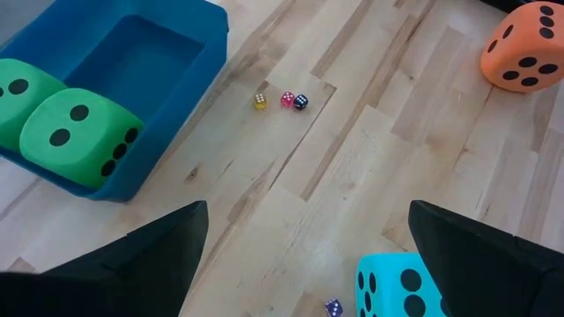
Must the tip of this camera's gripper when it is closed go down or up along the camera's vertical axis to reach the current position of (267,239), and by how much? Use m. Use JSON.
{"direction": "down", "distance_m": 0.066}

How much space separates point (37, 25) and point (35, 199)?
0.197 m

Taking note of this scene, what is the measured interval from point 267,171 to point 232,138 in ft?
0.197

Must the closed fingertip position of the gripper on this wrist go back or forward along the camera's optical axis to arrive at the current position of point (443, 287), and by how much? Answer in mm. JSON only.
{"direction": "back", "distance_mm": 21}

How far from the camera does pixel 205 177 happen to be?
12.95 inches

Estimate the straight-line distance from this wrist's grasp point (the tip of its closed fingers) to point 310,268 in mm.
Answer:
214

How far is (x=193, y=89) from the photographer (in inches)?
12.97

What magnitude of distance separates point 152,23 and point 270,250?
13.85 inches

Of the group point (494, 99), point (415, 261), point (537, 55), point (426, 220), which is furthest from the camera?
point (494, 99)

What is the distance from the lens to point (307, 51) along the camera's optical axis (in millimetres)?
402

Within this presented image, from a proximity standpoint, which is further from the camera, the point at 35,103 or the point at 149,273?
the point at 35,103

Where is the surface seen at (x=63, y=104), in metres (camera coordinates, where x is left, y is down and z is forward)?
(0.205, -0.053, 0.262)

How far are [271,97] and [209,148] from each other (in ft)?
0.343

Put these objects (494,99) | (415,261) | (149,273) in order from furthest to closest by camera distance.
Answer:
(494,99) > (415,261) > (149,273)

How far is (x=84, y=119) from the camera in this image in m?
0.257

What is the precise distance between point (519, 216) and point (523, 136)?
11.3cm

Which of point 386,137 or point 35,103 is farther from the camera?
point 386,137

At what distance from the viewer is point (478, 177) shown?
34.8cm

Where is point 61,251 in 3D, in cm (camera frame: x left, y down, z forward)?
(23.2, 9.4, 29.3)

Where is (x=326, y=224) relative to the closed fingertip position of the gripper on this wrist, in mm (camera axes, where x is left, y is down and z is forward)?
(-37, 52, 208)

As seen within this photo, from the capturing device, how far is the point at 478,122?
1.233 feet

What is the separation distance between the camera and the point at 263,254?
0.993 ft

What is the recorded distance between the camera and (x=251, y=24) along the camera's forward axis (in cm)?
41.4

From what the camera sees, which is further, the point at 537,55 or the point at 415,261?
the point at 537,55

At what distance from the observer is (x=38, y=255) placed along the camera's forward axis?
29.0 cm

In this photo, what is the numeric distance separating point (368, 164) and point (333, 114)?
0.077m

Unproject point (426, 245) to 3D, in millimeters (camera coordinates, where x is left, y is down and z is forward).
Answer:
(-48, 28, 95)
